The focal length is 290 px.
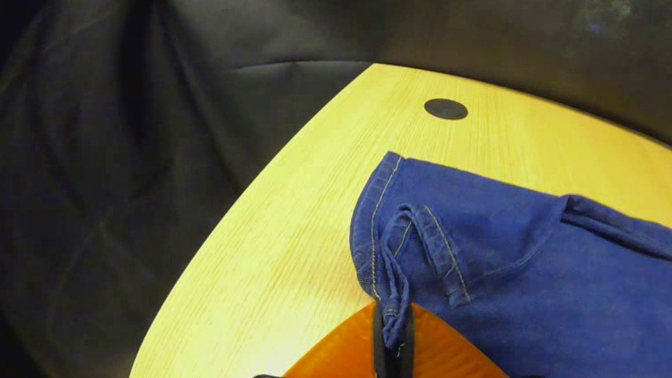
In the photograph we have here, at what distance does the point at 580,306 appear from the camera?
11.2cm

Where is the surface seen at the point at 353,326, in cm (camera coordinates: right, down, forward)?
(0.5, 6.8, 11.3)

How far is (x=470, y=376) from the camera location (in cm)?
6.9

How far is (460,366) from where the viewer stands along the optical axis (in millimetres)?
76

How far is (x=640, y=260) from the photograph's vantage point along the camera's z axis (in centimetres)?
12.0

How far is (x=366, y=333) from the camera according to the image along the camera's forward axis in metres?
0.107

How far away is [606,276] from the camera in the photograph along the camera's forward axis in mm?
122

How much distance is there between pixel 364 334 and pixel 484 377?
0.054 m

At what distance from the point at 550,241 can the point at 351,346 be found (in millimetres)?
153

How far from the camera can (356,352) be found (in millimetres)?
93

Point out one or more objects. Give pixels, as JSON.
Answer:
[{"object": "wooden table", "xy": [257, 260]}, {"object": "jeans", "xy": [571, 288]}]

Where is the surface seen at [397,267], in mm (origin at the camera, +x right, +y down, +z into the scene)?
(33, 50, 153)

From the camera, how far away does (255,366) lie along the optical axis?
0.412ft
